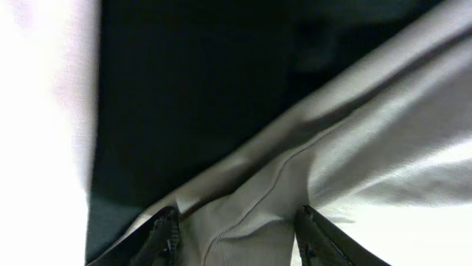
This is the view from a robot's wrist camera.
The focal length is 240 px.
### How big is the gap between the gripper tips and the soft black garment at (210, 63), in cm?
Looks like 6.0 cm.

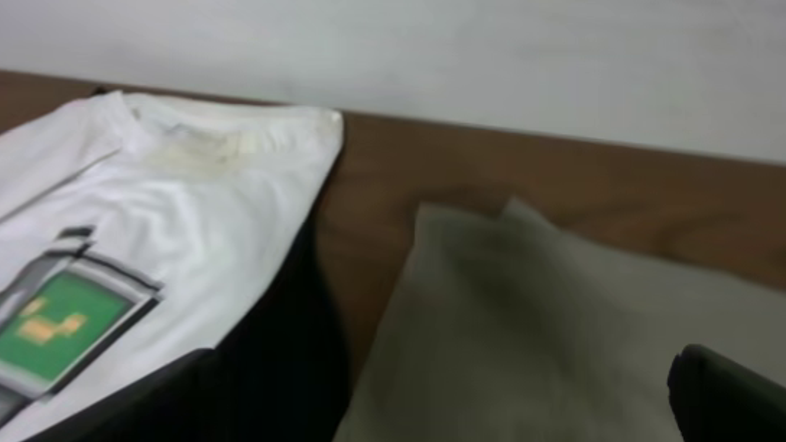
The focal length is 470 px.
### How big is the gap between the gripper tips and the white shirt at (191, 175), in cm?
Looks like 31.1 cm.

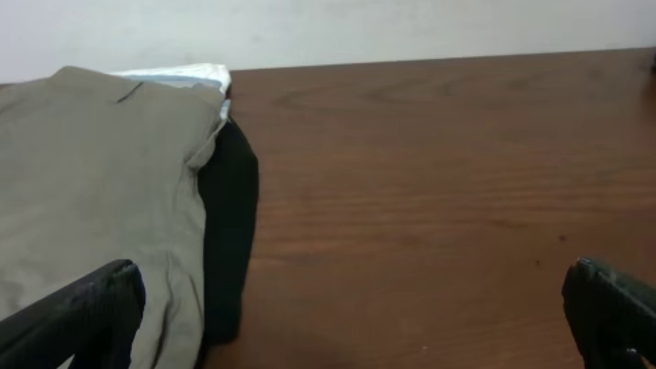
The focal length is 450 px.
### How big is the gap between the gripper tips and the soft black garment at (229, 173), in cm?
Looks like 30.3 cm.

